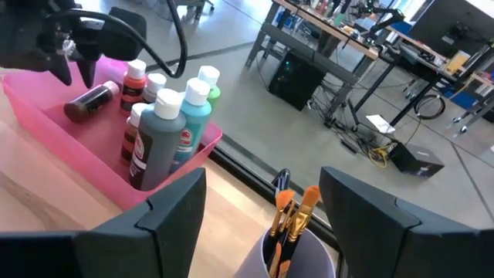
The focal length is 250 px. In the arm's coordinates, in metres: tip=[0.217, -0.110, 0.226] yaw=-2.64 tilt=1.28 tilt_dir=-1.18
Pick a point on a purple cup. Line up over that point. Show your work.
Purple cup: pixel (299, 249)
Where the gripper would land: below the picture
Offset right in the picture ≈ 0.104 m
Offset up in the picture ≈ 0.057 m
Picture right, in the arm's axes = (cos(yaw), sin(yaw)) = (cos(-2.64), sin(-2.64)) = (-0.877, -0.481)
Picture up, in the arm's axes = (-sin(yaw), cos(yaw)) = (0.481, -0.877)
Move = offset right * picture right + offset up * picture up = 0.104 * (-0.877, -0.481) + 0.057 * (0.481, -0.877) = (-0.064, -0.100) m
New position = tip + move = (0.217, -0.110) + (-0.064, -0.100) = (0.153, -0.210) m
Distance to move = sqrt((-0.064)^2 + (-0.100)^2) = 0.119 m
Already lined up (within 0.02 m)? 0.119 >= 0.02, so no
